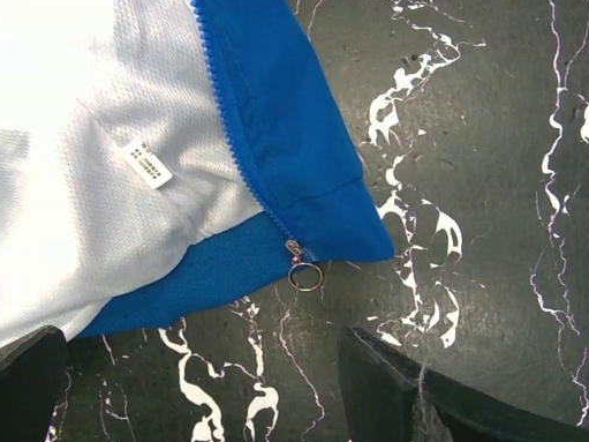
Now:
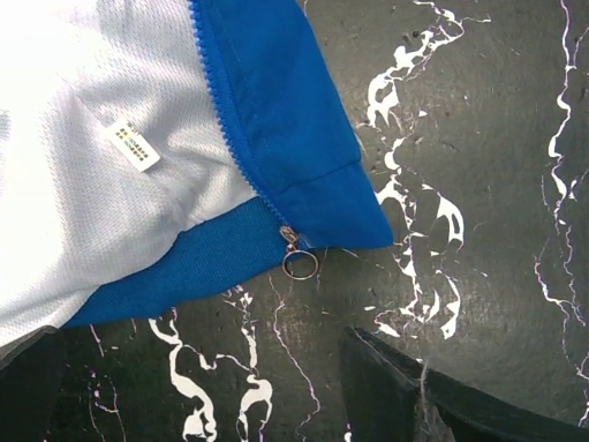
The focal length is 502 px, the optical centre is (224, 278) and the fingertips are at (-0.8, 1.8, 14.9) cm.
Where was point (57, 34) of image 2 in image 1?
[74, 60]
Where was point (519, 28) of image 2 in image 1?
[512, 52]
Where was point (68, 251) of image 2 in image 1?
[84, 264]
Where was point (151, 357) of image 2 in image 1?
[161, 365]
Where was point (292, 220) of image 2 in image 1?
[297, 234]
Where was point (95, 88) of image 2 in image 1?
[111, 111]
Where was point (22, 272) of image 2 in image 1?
[38, 284]
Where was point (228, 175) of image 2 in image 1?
[236, 192]
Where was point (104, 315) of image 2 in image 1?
[116, 325]
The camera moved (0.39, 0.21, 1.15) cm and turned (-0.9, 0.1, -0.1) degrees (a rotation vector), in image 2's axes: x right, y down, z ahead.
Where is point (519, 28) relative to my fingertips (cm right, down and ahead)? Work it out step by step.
Same point in image 1: (512, 52)
Lens distortion: small, but the point shifts too little to triangulate reliably
Depth ≈ 24.7 cm
Right of the camera ≈ 14.7 cm
Down from the camera ≈ -12.5 cm
From the fingertips = (right, down, depth) - fingertips = (14.7, -12.5, 24.7) - (-0.8, 1.8, 14.9) = (15.5, -14.3, 9.8) cm
If I closed now, would that point be between the fingertips? no
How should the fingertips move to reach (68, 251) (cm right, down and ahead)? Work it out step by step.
Same point in image 1: (84, 264)
Lens distortion: small
With the camera's turn undone = (84, 264) rotated by (0.9, -0.1, 0.1) degrees = (83, 256)
Shift in x = 83 - 68 = 15 px
Pixels from centre = 83 - 224 = -141 px
Depth = (focal length * move right - pixels from centre * move ahead) / shift = (502 * 0.39 - (-141) * 1.15) / 15 = (195.78 - (-162.15)) / 15 = 357.93 / 15 = 23.9 cm
Right of the camera = (x - centre x) * depth / focal length = (68 - 224) * 23.9 / 502 = -7.4 cm
Down from the camera = (y - centre y) * depth / focal length = (251 - 278) * 23.9 / 502 = -1.3 cm
From the fingertips = (right, down, depth) - fingertips = (-7.4, -1.3, 23.9) - (-0.8, 1.8, 14.9) = (-6.6, -3.1, 9.0) cm
If I closed now, would that point be between the fingertips? no
